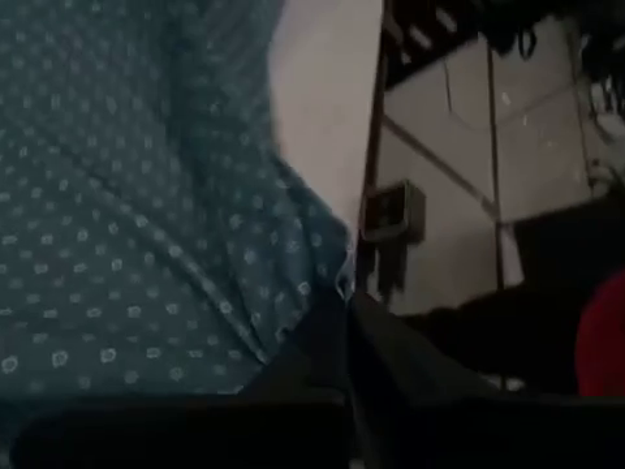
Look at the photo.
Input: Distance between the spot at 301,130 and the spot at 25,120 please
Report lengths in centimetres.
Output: 18.1 centimeters
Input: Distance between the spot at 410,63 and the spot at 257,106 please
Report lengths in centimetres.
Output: 48.4 centimeters
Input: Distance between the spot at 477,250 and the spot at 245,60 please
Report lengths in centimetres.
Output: 208.4 centimeters
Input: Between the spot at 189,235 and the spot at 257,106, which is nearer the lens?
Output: The spot at 189,235
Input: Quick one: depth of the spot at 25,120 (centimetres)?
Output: 21.5 centimeters
